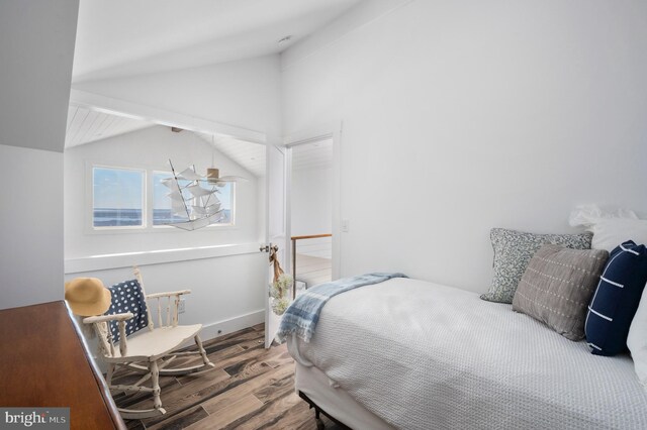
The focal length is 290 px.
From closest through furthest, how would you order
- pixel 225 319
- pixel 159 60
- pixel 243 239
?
pixel 159 60, pixel 225 319, pixel 243 239

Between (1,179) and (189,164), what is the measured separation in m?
3.03

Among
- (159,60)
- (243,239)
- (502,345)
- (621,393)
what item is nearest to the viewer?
(621,393)

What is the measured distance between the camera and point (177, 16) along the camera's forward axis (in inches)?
61.9

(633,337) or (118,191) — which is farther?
(118,191)

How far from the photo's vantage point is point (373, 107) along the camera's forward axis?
242 centimetres

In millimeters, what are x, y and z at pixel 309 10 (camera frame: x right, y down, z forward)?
(-110, -1654, 2359)

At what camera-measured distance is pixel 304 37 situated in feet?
9.70

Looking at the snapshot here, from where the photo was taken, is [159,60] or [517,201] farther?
[159,60]

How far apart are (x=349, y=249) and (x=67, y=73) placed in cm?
211

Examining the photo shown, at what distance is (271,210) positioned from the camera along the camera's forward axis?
118 inches

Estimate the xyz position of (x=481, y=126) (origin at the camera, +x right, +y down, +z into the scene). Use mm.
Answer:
(997, -557, 1840)

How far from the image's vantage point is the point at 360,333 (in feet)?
4.52

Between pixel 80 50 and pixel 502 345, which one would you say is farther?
pixel 80 50

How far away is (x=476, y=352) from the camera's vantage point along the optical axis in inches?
41.4

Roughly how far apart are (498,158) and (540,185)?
268 mm

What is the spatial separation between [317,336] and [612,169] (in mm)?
1681

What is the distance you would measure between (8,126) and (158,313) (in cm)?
187

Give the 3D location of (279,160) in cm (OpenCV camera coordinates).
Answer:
(-47, -58, 312)

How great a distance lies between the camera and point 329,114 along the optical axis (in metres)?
2.76

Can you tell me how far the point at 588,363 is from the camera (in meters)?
0.94

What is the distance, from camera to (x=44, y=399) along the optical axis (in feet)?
1.73

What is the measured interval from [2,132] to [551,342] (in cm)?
229
